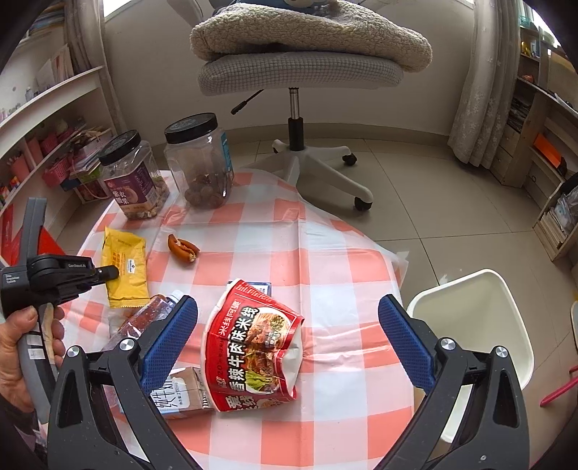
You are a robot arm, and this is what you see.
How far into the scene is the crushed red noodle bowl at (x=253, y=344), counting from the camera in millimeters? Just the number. 177
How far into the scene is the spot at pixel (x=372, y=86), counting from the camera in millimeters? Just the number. 385
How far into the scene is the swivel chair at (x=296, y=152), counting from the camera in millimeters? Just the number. 716
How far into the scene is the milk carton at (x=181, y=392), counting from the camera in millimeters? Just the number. 163
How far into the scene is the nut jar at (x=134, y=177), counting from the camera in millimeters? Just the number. 315
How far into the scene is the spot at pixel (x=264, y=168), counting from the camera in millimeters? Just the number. 774
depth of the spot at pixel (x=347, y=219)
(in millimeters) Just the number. 724
